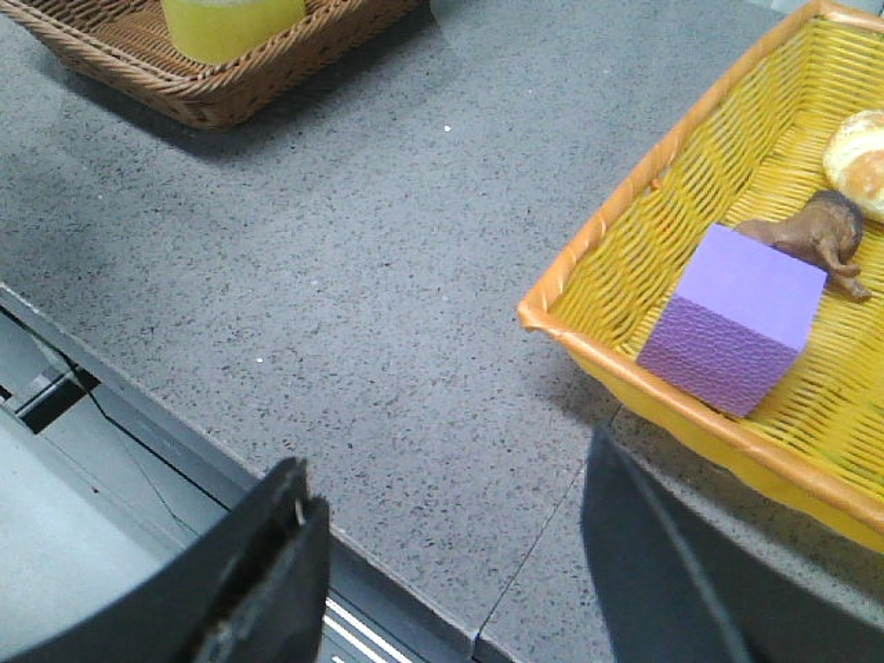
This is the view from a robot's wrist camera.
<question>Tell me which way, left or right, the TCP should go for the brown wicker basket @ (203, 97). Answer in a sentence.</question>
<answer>Relative to the end effector, the brown wicker basket @ (203, 97) falls on the left.</answer>
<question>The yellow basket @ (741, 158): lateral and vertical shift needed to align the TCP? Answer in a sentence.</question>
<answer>To aim the arm at the yellow basket @ (741, 158), jog it 197 mm right and 8 mm up.</answer>
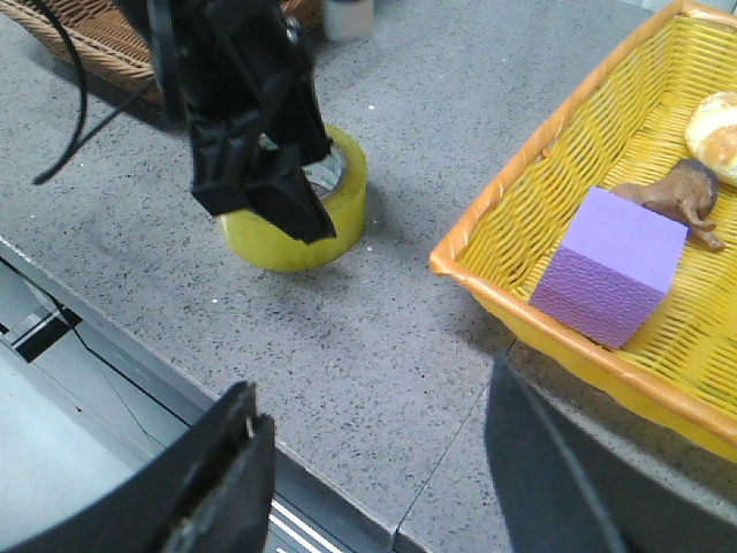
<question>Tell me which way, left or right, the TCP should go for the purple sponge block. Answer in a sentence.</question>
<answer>Relative to the end effector, the purple sponge block falls on the right.</answer>
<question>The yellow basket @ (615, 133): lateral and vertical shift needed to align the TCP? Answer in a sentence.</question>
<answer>To aim the arm at the yellow basket @ (615, 133), jog it 195 mm right and 8 mm up.</answer>
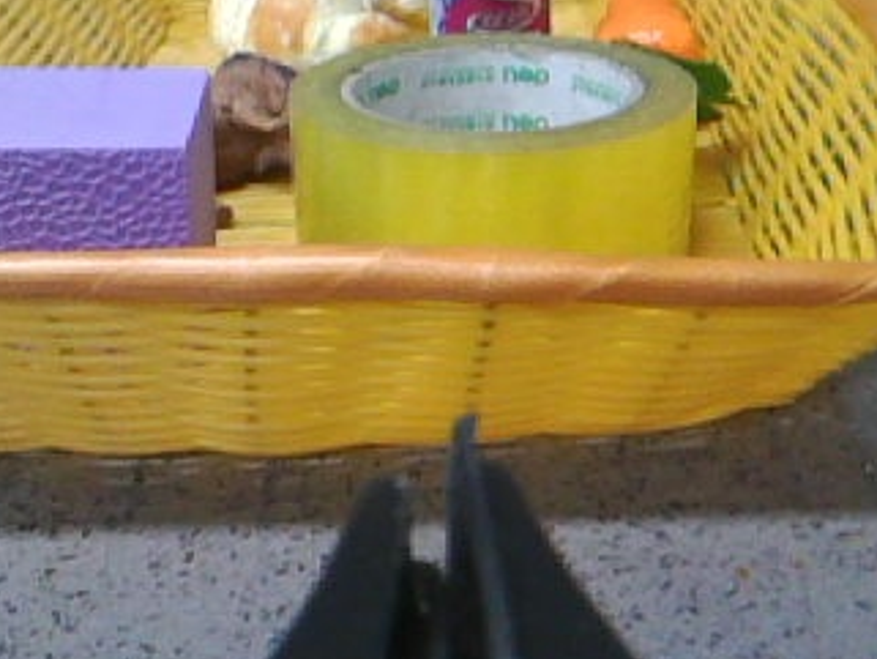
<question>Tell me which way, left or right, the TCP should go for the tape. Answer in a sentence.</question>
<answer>Relative to the end effector, the tape falls on the right.</answer>
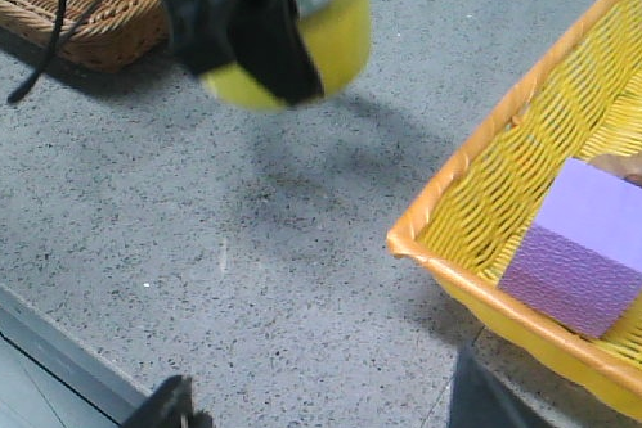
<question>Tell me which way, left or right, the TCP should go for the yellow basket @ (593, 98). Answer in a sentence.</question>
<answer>Relative to the end effector, the yellow basket @ (593, 98) falls on the right.</answer>
